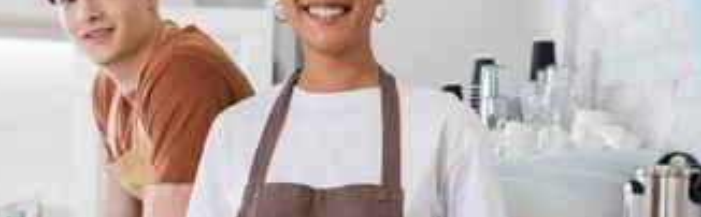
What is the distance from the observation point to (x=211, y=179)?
3.58 feet

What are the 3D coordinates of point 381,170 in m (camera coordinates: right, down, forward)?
(0.03, 0.06, 1.02)

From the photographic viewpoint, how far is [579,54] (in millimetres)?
2658

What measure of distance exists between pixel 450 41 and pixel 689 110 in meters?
1.08

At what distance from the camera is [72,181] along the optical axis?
3500 millimetres

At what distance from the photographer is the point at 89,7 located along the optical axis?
1284mm

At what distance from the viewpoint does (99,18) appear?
1.29 m

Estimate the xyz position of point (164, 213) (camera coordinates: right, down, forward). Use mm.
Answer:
(-218, 124, 1256)

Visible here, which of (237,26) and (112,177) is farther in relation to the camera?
(237,26)

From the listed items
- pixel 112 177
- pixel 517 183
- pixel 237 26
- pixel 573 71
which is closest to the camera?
pixel 112 177

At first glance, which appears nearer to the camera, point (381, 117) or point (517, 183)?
point (381, 117)

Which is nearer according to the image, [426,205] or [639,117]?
[426,205]

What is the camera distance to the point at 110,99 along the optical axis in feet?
4.98

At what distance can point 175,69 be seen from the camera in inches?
50.1

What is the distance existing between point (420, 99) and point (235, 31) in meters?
2.50

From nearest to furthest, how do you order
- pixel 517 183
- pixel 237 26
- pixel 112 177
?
pixel 112 177, pixel 517 183, pixel 237 26

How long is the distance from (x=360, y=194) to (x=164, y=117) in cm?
35

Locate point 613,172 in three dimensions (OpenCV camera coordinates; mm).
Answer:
(511, 125, 2014)

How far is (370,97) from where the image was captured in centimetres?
107

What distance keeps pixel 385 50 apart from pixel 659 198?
1300mm

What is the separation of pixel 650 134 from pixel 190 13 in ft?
5.70

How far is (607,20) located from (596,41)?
89 mm

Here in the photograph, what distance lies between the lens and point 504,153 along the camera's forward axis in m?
2.14
